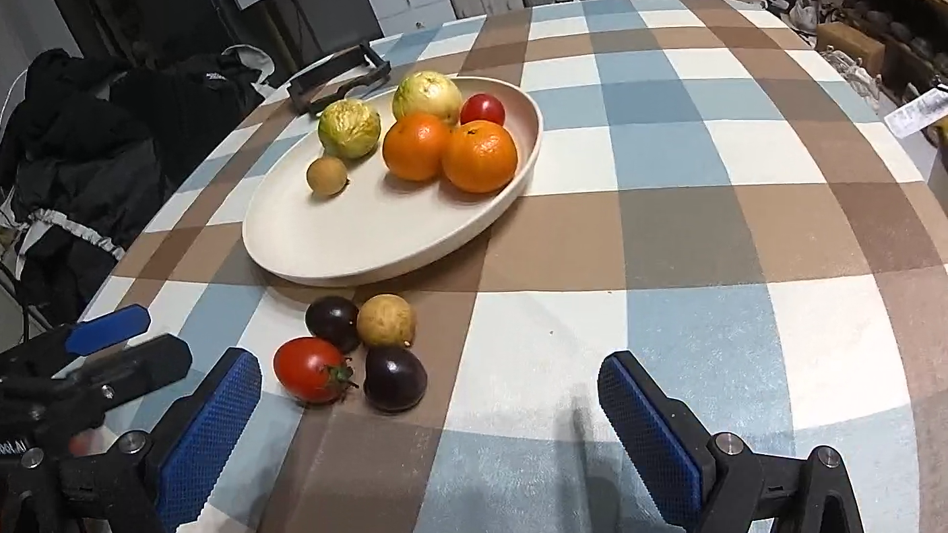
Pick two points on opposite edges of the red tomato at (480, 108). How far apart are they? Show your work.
Actual size ~ 2.7 cm
Opposite edges: (462, 108), (505, 110)
Size in pixels = sqrt((505 - 462)**2 + (110 - 108)**2) = 43 px
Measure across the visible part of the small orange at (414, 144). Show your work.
Actual size ~ 4.1 cm
Opposite edges: (405, 179), (424, 113)
Size in pixels = sqrt((424 - 405)**2 + (179 - 113)**2) = 69 px
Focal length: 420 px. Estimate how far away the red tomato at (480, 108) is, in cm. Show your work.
Depth = focal length * actual size / size in pixels = 420 * 2.7 / 43 = 26.4 cm
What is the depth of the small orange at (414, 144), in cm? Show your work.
Depth = focal length * actual size / size in pixels = 420 * 4.1 / 69 = 25.0 cm
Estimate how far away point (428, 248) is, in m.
0.175
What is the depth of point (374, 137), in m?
0.289
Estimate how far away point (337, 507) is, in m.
0.130
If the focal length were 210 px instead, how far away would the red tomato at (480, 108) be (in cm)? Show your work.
Depth = focal length * actual size / size in pixels = 210 * 2.7 / 43 = 13.2 cm
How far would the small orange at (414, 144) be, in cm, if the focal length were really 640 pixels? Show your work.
Depth = focal length * actual size / size in pixels = 640 * 4.1 / 69 = 38.0 cm
